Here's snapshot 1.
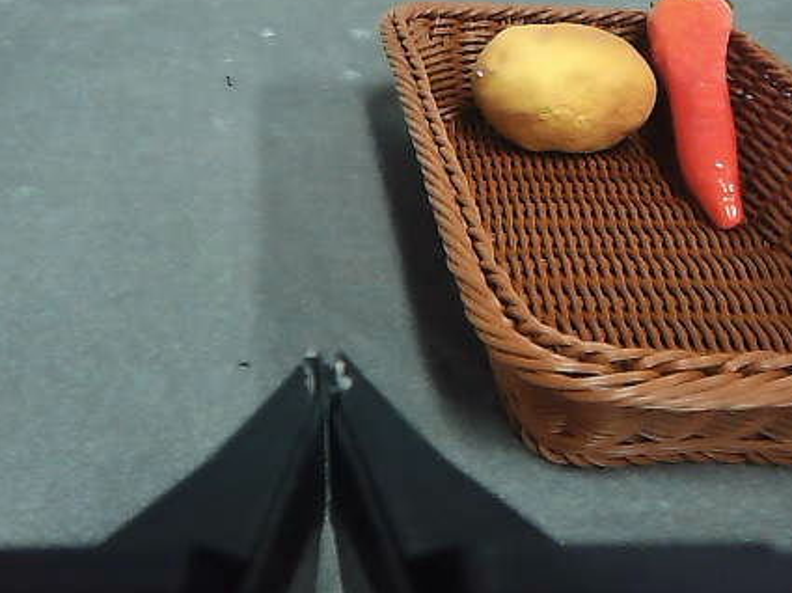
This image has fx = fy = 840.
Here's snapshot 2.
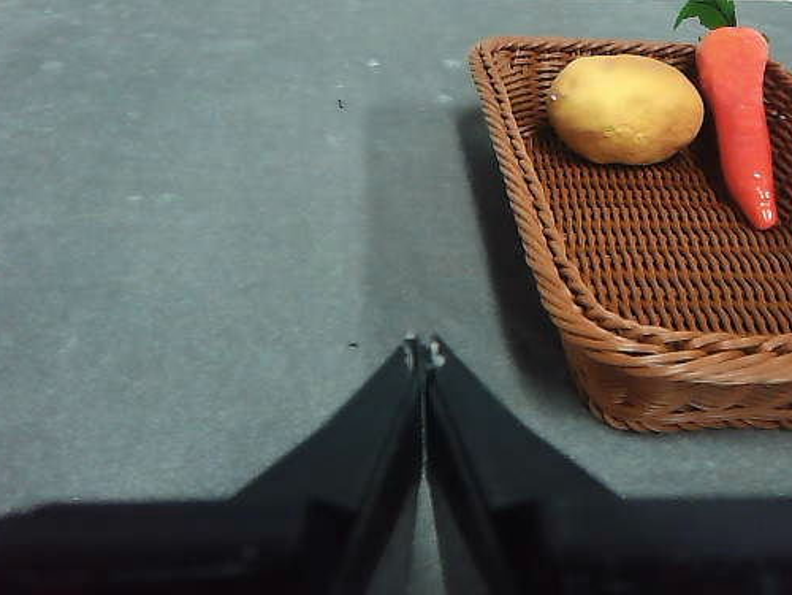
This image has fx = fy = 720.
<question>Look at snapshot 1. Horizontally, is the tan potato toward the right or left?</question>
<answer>right</answer>
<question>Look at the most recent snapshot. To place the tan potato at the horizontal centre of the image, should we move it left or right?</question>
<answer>left</answer>
